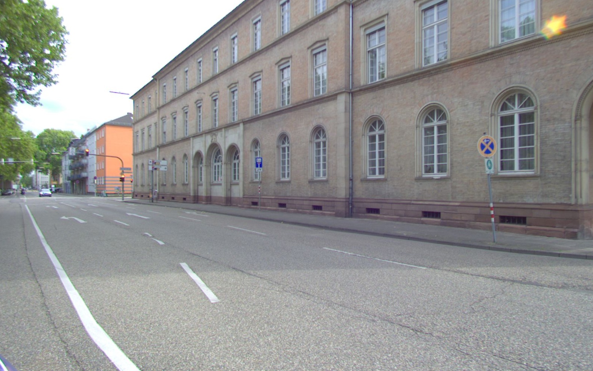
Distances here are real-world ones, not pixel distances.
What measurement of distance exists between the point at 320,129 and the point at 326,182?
2845 millimetres

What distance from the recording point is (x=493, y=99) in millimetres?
12517

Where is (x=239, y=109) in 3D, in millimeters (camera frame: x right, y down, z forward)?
(-4001, -5210, 26539)

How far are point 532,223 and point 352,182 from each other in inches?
313

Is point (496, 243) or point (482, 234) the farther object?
point (482, 234)

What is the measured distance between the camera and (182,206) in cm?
3062

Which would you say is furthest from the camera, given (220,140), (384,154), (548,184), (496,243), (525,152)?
(220,140)

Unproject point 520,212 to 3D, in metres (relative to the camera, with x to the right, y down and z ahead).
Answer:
(7.09, 0.82, 11.77)

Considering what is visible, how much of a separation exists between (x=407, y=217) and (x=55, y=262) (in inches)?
474

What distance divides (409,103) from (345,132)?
3.53 meters

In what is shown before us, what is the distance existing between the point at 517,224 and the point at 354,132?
8.17 meters

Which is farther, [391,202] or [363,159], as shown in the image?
[363,159]

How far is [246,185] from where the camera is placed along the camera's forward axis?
84.1 ft

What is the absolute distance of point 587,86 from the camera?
10.4 m

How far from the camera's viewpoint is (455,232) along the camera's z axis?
40.1 ft

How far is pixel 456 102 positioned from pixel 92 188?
78.2 metres

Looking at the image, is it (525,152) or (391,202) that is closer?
(525,152)

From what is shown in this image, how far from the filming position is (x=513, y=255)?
864cm

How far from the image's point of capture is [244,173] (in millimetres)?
25996

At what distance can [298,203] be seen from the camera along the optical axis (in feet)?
67.9

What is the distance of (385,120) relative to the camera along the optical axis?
53.4 feet

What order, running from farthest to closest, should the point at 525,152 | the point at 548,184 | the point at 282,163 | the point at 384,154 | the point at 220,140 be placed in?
the point at 220,140 > the point at 282,163 > the point at 384,154 > the point at 525,152 > the point at 548,184

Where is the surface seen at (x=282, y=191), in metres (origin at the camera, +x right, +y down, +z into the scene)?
(-0.82, 0.35, 22.21)
